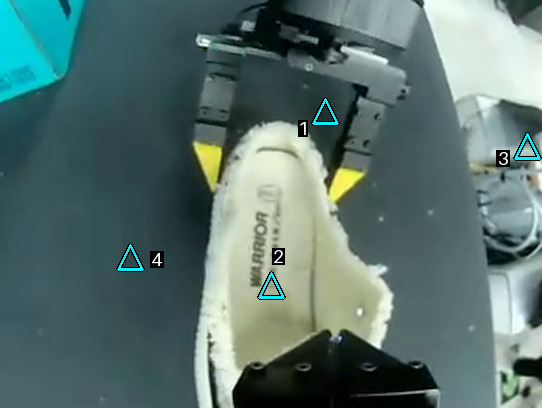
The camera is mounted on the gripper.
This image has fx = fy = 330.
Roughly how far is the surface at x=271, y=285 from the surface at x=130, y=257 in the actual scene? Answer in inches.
4.2

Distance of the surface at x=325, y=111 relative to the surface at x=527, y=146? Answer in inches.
41.8

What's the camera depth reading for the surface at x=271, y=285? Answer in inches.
8.7

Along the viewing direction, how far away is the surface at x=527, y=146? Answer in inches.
35.5

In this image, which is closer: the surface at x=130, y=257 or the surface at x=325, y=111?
surface at x=130, y=257

